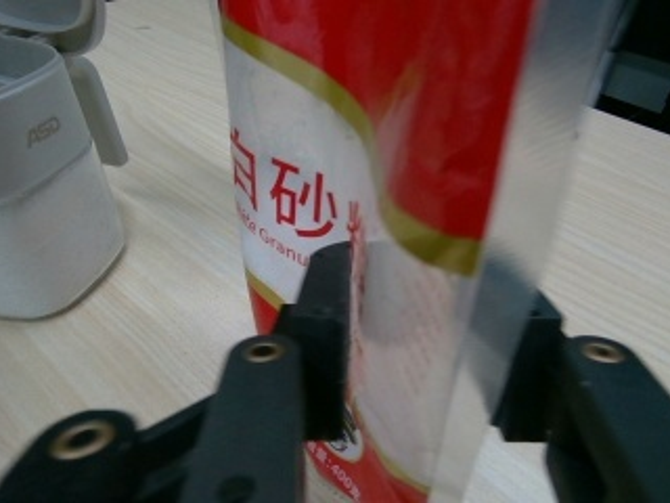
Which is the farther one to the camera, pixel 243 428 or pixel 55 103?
pixel 55 103

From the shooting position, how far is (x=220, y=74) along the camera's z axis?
444 mm

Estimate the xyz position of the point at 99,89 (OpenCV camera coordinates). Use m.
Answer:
(-0.121, -0.084, 0.243)

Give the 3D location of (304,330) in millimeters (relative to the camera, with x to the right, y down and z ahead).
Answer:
(-5, 13, 73)

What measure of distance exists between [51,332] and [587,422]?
0.228 meters

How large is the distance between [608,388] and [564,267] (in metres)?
0.227

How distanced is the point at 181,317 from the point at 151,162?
0.145 m

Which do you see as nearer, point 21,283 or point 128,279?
point 21,283

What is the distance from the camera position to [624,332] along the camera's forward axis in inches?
9.03

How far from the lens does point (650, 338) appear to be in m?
0.227

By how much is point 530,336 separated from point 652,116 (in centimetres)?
168.4

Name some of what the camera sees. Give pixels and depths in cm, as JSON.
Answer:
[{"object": "white container", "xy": [9, 210], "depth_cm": 18.7}]

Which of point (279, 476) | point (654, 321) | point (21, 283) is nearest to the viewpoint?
point (279, 476)

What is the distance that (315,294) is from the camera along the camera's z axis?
0.080 metres

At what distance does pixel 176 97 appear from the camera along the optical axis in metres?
0.401

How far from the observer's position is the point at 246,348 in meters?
0.071

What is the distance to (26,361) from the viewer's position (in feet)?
0.676

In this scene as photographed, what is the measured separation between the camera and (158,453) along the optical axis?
6.5 centimetres
